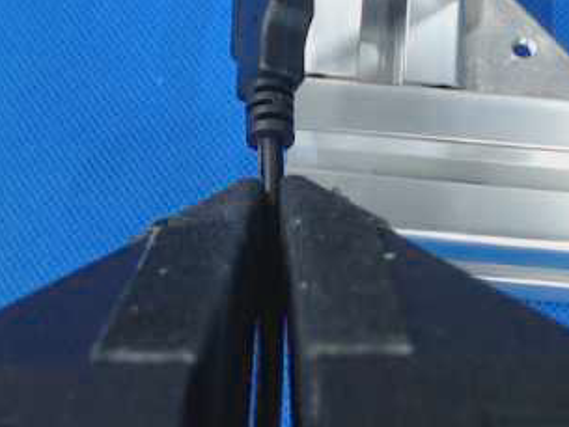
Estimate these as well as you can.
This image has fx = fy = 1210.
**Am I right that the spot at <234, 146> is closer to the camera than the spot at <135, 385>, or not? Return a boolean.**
false

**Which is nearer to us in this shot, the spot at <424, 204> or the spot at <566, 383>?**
the spot at <566, 383>

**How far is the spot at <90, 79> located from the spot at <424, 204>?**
8.2 cm

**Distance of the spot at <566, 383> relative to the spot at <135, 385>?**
2.8 cm

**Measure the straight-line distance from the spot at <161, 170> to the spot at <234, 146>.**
1.6 cm

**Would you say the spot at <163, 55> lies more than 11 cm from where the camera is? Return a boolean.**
true

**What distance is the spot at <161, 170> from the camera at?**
24.4 cm

